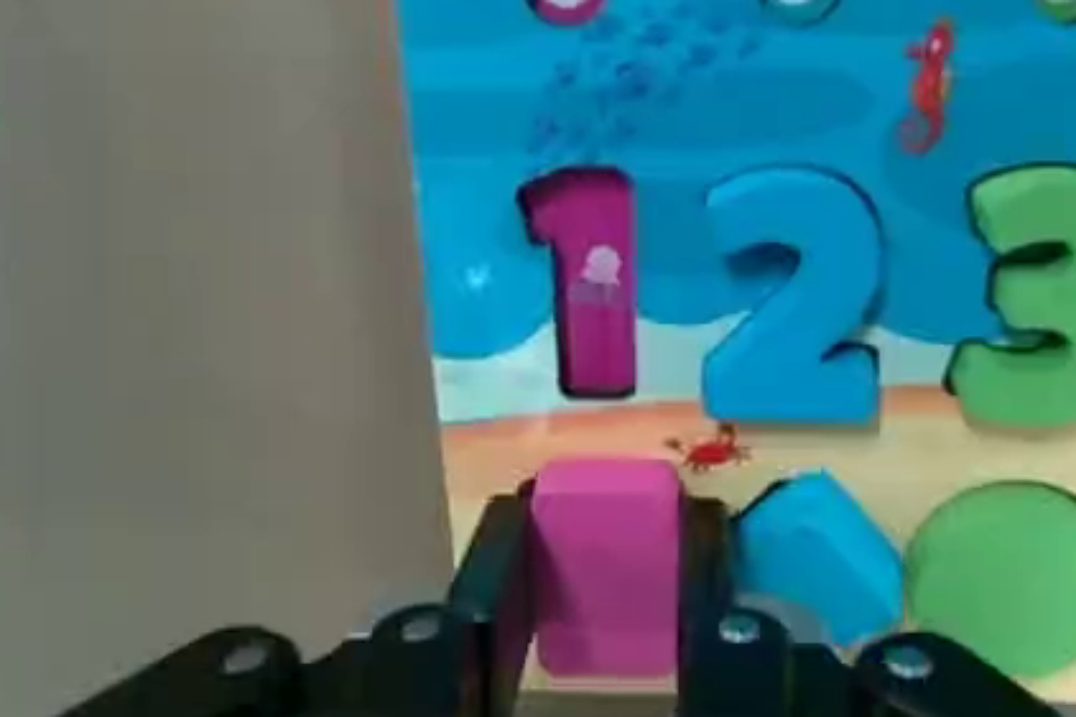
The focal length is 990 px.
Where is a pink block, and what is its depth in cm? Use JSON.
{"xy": [603, 509], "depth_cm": 13.8}
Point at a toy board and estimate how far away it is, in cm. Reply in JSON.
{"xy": [939, 29], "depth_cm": 12.3}
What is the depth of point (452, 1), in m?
0.125
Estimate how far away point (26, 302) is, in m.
0.163
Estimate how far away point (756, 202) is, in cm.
13.0
